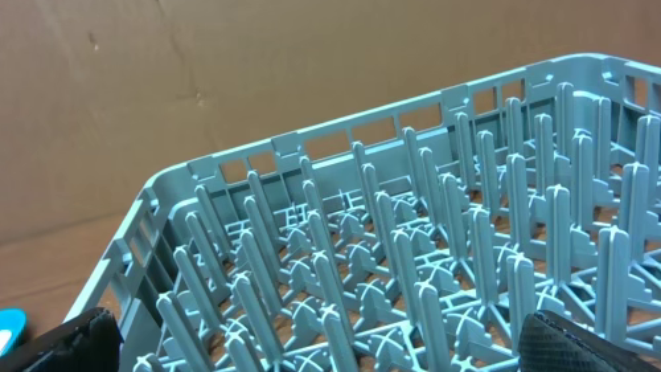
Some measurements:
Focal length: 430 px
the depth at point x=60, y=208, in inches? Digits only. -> 25.2
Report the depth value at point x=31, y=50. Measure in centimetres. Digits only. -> 53.3
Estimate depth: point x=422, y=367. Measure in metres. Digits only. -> 0.280
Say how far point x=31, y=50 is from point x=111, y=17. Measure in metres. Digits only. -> 0.118
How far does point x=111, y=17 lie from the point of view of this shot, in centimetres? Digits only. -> 52.3
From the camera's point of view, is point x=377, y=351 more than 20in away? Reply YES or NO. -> NO
